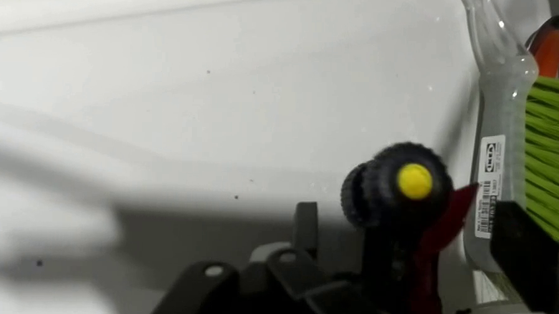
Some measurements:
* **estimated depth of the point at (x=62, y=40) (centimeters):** 15
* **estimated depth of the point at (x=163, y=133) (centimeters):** 16
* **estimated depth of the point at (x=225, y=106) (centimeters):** 17
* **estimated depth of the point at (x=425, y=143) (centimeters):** 24
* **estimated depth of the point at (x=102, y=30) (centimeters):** 15
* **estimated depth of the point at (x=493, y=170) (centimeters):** 25
